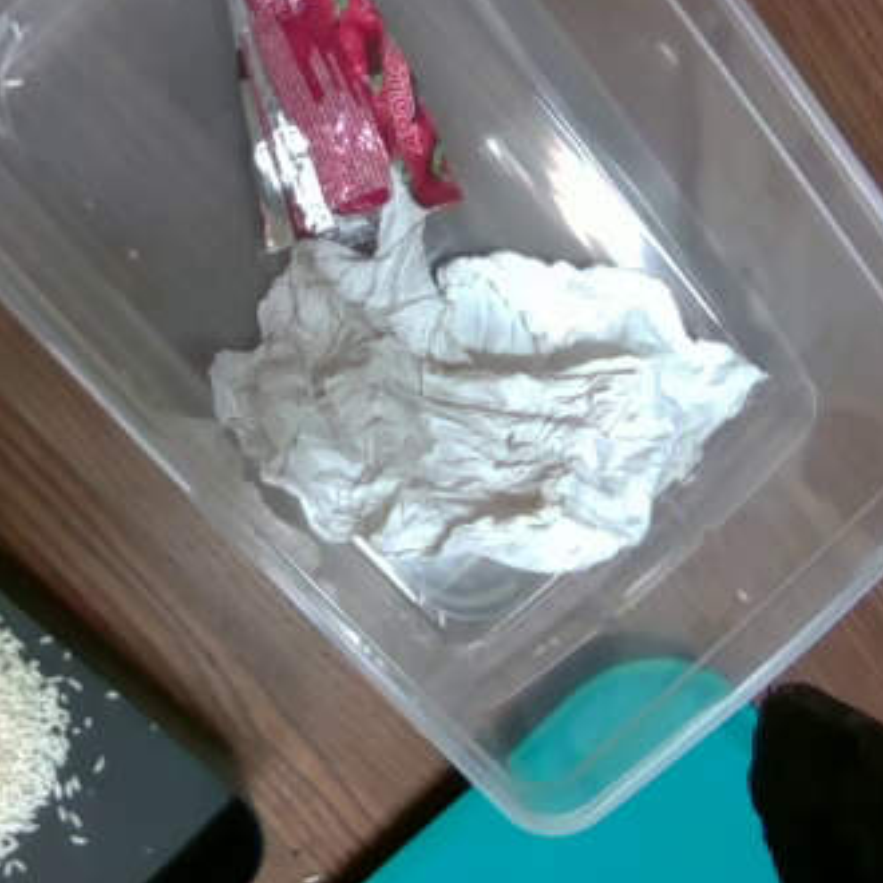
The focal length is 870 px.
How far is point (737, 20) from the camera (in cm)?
21.7
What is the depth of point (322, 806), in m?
0.345
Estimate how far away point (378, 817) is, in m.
0.348
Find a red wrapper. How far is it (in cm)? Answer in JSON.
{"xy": [335, 113], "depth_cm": 27.1}
